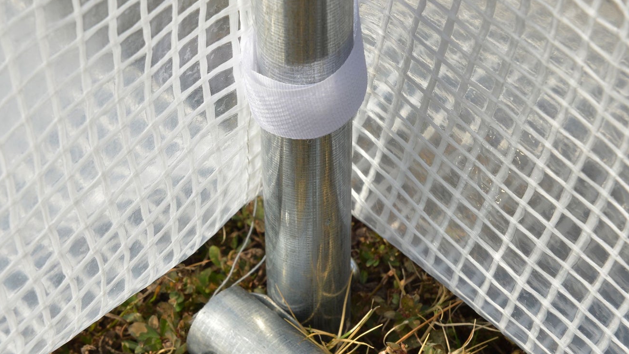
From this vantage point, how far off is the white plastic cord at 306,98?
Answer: 36.5 cm
